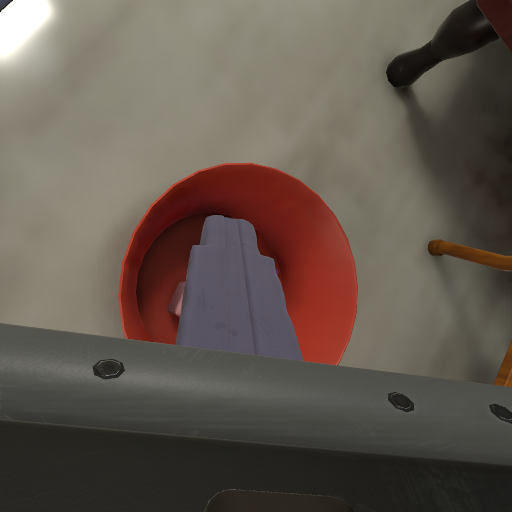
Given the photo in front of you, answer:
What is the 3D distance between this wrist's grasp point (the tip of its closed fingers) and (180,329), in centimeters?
9.0

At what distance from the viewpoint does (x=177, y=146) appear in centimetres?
51.2

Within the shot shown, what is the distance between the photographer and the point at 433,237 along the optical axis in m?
0.693

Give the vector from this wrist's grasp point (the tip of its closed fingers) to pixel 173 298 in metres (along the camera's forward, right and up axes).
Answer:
(0.300, -0.083, -0.056)

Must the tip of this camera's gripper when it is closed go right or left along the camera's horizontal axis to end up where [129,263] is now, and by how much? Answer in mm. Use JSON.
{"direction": "left", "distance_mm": 103}

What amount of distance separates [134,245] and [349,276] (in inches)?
9.45

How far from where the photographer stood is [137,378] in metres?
0.065

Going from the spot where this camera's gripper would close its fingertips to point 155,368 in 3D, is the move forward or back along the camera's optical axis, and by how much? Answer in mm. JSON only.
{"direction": "back", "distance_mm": 117}

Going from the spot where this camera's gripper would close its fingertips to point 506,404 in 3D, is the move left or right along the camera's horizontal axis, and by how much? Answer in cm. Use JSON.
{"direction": "right", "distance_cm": 6.2}

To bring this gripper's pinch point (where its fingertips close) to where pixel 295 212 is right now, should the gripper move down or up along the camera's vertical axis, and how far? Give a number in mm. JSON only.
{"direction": "up", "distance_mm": 45}

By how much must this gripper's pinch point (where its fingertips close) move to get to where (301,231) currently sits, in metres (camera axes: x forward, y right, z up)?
(0.318, 0.069, 0.024)

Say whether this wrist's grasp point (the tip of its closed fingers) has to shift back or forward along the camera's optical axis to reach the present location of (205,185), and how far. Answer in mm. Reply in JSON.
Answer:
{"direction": "forward", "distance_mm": 247}

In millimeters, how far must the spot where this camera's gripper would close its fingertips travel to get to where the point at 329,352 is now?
318

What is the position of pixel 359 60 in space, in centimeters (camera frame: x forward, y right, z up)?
(64.4, 16.1, 30.4)

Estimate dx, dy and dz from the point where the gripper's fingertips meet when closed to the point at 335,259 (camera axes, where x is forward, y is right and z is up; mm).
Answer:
(299, 107, -10)

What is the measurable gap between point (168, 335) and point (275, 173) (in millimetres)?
226

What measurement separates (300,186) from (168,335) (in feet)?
0.759

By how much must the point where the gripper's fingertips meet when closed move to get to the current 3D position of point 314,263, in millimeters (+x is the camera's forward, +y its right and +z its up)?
(325, 86, -15)

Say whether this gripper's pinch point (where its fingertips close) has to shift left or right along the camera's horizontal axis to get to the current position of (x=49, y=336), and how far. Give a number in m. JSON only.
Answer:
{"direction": "left", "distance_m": 0.021}

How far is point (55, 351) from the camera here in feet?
0.218
